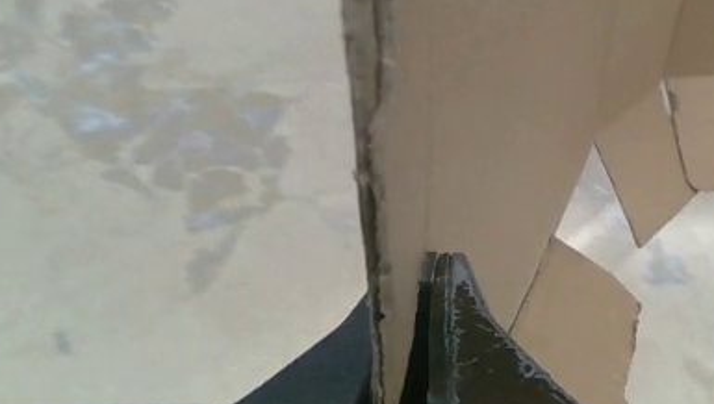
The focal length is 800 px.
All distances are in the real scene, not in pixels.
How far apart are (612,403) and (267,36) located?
26.2 centimetres

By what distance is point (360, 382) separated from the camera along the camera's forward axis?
0.294 ft

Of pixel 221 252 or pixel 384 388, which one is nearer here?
pixel 384 388

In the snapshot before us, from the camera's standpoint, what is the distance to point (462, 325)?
0.107 m

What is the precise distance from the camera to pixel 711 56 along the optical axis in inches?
14.41

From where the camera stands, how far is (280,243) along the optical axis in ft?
1.253

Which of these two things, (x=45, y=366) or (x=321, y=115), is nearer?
(x=45, y=366)

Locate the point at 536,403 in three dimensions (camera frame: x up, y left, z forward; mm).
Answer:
(-21, -19, 83)

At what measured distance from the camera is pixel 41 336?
13.26 inches

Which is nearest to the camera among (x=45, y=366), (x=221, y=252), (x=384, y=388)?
(x=384, y=388)

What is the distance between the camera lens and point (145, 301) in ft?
1.160

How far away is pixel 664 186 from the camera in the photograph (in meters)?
0.375

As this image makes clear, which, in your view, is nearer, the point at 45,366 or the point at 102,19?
the point at 45,366

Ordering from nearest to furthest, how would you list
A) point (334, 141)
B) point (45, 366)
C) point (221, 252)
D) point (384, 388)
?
point (384, 388)
point (45, 366)
point (221, 252)
point (334, 141)

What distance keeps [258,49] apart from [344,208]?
10.4cm

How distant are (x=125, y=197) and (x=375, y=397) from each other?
308 mm

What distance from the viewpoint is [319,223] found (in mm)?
393

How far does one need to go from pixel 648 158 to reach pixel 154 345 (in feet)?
0.772

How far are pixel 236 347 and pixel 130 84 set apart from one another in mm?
144

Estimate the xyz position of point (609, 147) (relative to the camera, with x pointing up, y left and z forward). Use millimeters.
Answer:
(25, -116, 355)

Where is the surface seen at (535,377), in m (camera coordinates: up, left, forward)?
(-0.020, -0.020, 0.089)

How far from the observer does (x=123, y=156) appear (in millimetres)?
386

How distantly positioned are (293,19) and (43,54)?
130 millimetres
